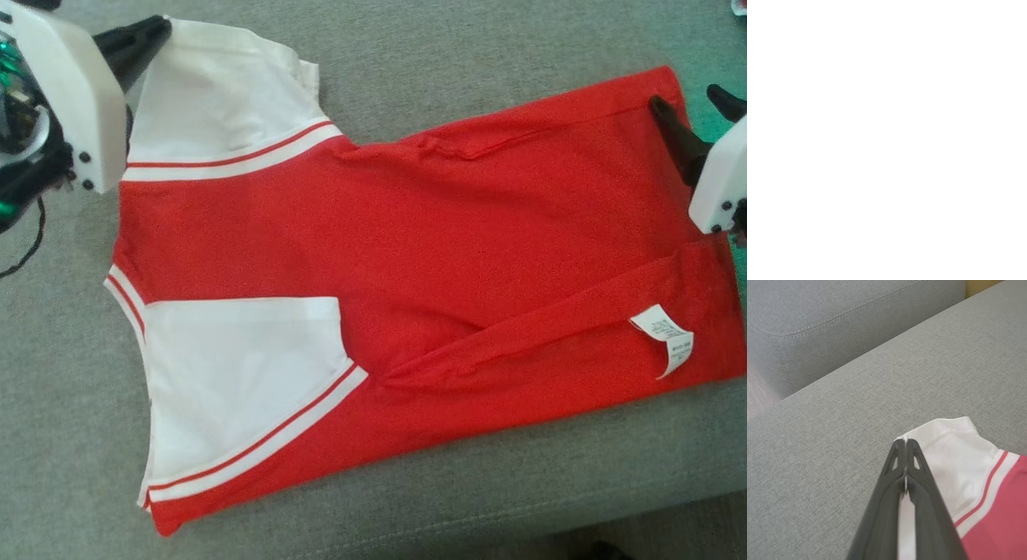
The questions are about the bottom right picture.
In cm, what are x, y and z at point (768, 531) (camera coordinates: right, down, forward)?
(-10.0, 9.4, 16.1)

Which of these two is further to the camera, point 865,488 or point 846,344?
point 846,344

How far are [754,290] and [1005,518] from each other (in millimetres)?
528

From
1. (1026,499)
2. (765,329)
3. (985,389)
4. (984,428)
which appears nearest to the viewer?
(1026,499)

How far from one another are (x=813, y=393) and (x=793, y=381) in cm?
17.4

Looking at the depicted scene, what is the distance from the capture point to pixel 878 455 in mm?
187

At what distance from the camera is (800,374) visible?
1.252ft

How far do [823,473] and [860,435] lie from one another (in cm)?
5.0

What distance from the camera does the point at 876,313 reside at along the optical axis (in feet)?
1.302

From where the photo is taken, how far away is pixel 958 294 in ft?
1.672

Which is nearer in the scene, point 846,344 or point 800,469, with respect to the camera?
point 800,469

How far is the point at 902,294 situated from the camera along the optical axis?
1.352 ft

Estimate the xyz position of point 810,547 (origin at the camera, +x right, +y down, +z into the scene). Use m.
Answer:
(-0.062, 0.104, 0.153)

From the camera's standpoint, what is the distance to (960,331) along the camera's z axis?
283 mm

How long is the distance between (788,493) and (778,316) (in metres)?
0.316

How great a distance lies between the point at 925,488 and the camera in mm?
71

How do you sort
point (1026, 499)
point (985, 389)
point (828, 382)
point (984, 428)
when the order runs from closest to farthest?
point (1026, 499)
point (984, 428)
point (985, 389)
point (828, 382)

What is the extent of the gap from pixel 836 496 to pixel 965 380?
0.193 m

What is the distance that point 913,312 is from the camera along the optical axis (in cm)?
44.4

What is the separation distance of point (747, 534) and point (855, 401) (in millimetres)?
158

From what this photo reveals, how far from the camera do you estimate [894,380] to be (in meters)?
0.239

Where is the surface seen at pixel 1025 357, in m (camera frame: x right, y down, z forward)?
(0.191, -0.088, 0.246)

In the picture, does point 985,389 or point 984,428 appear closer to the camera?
point 984,428
